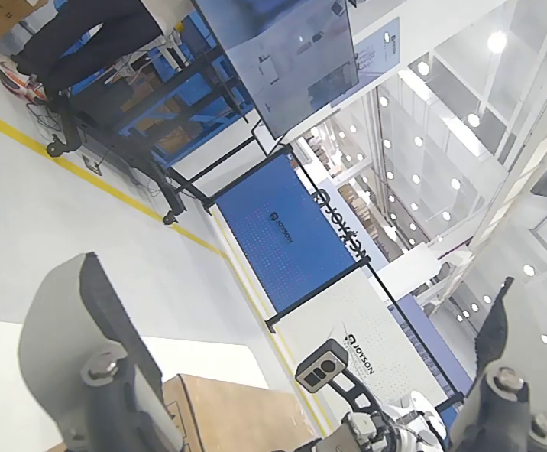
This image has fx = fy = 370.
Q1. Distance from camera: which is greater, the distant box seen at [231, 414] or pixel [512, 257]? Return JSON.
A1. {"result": "pixel [512, 257]"}

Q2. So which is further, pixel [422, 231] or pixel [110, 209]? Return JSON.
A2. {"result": "pixel [422, 231]"}

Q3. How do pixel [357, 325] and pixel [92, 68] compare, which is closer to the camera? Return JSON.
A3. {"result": "pixel [92, 68]"}

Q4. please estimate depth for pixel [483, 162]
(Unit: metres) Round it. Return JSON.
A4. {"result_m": 5.1}

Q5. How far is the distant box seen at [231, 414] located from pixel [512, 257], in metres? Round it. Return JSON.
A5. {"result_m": 6.8}

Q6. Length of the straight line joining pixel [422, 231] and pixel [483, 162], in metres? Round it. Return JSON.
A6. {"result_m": 1.6}

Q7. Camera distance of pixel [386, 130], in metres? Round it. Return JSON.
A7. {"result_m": 6.2}

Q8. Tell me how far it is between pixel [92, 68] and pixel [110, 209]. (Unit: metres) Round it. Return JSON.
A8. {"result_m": 0.8}

